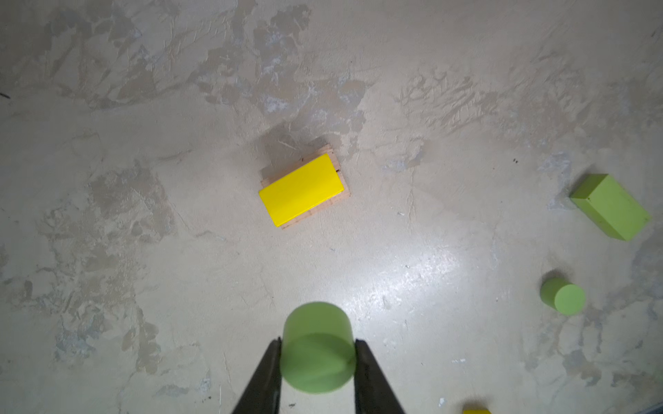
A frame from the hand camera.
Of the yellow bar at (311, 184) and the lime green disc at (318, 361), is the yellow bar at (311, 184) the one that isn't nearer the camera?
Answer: yes
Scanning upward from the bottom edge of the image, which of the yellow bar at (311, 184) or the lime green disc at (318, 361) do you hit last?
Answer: the yellow bar
